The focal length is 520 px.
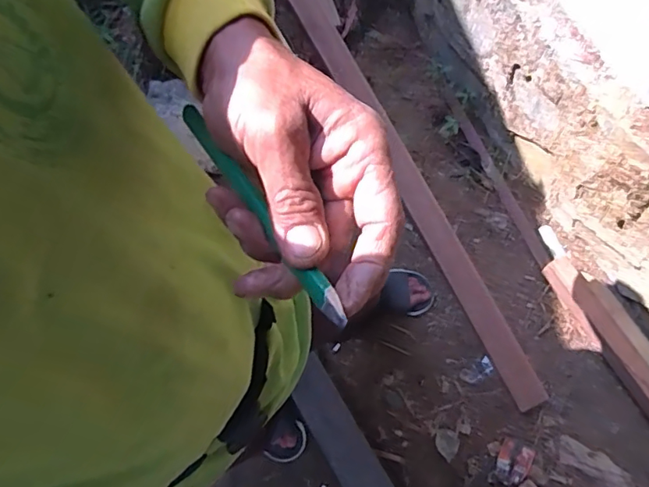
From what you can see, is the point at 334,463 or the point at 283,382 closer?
the point at 283,382

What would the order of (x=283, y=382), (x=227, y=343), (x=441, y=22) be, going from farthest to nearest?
(x=441, y=22)
(x=283, y=382)
(x=227, y=343)

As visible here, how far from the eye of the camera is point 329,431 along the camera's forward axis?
1084 mm

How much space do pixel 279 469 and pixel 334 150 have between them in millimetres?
1084

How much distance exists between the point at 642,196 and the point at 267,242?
0.874 meters

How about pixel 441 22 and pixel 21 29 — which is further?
pixel 441 22

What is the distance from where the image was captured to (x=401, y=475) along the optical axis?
1117mm

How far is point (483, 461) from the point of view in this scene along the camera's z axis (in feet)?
3.602

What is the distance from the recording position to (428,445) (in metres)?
1.132

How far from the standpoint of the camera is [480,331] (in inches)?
45.97

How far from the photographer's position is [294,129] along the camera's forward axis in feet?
0.713

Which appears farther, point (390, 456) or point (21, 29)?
point (390, 456)

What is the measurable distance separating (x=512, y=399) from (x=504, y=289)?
250 millimetres

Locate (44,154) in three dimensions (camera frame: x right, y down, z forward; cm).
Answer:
(-10.6, -3.4, 21.1)

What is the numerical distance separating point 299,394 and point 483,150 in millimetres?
724

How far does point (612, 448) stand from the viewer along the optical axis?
1.050 meters

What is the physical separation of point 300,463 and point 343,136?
107.2 cm

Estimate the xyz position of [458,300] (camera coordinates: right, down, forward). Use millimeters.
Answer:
(314, 132, 1191)

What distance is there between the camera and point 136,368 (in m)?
0.269

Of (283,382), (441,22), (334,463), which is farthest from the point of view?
(441,22)

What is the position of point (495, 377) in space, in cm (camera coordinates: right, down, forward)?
(38.6, 30.1, 113.7)

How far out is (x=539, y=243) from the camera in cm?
120.2

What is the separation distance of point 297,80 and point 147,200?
0.110 m
